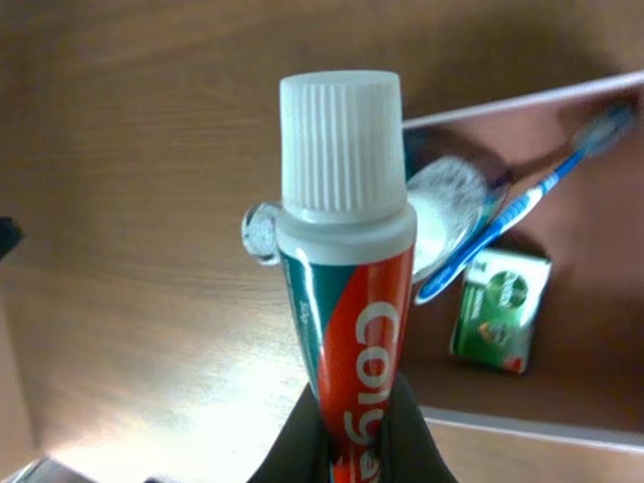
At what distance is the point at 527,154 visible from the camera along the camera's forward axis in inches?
11.95

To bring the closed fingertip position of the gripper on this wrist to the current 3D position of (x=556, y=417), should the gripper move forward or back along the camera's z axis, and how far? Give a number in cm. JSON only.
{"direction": "forward", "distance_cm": 16.3}

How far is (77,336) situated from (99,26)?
46.0 cm

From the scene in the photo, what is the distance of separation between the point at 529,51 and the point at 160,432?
0.65 meters

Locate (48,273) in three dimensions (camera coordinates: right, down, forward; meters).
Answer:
(-0.436, 0.051, 0.712)

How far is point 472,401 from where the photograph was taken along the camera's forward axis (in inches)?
11.37

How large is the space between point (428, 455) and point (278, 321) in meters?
0.41

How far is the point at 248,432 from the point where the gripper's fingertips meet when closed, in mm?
484

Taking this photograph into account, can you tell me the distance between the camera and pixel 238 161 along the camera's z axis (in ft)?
1.48

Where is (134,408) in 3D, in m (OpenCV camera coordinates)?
(-0.277, 0.248, 0.655)

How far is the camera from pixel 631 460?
0.31 metres

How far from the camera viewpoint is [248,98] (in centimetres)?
42.8

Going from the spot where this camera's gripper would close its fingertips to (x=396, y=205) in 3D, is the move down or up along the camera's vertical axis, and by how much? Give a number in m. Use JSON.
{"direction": "up", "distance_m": 0.040}

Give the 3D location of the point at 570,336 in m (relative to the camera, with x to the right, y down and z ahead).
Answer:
(0.183, 0.070, 0.310)

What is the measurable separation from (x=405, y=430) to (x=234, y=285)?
1.429 ft

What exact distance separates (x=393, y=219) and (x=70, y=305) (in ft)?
2.49

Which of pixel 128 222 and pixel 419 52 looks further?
pixel 128 222

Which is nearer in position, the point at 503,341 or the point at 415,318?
the point at 503,341

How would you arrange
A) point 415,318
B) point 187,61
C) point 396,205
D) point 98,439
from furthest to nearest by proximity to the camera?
point 98,439, point 187,61, point 415,318, point 396,205

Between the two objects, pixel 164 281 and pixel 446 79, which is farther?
pixel 164 281

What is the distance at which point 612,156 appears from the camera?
0.28 meters

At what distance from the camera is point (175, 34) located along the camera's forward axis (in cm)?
46.4

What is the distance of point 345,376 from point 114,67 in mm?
571

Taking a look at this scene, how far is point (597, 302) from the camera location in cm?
29.7

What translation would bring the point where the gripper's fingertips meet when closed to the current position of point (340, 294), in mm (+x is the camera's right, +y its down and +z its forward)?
(-1, -27, -34)

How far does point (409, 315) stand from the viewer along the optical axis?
1.226 ft

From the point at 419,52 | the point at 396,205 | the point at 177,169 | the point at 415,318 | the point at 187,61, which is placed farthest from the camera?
the point at 177,169
